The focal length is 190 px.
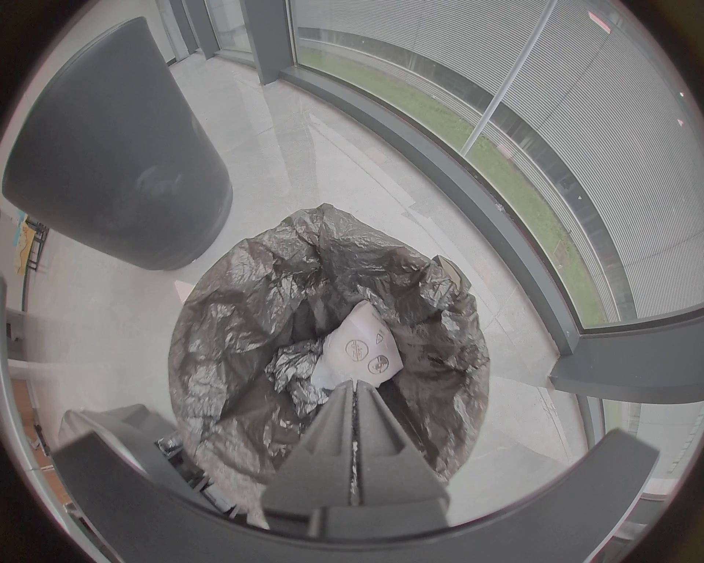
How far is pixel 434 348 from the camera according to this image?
0.130 m

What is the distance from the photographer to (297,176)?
0.388 meters

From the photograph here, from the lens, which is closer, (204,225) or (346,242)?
(346,242)

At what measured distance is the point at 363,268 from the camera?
135mm

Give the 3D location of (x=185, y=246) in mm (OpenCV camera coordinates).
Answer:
(-315, -69, 287)

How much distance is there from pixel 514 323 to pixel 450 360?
0.370 m

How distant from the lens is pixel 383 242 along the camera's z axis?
120 millimetres

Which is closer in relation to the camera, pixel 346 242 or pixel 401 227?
pixel 346 242

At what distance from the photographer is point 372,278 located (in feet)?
0.466

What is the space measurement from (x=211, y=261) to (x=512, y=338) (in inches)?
26.19

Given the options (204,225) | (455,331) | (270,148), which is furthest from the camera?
(270,148)

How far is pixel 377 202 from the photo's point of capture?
378mm

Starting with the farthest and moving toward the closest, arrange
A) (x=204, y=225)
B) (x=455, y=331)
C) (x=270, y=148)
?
(x=270, y=148) → (x=204, y=225) → (x=455, y=331)

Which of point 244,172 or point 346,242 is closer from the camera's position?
point 346,242

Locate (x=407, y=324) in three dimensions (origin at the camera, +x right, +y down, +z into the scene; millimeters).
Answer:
(44, 32, 142)

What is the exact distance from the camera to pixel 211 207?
301 millimetres

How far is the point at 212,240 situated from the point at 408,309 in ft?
1.315

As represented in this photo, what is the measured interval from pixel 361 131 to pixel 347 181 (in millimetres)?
199

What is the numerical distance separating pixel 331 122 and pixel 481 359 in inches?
24.54

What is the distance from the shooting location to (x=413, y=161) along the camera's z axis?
1.327 feet

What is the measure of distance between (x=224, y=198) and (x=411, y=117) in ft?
1.632

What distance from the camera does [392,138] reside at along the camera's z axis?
1.329ft

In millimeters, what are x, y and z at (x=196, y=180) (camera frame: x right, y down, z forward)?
(-259, -172, 240)
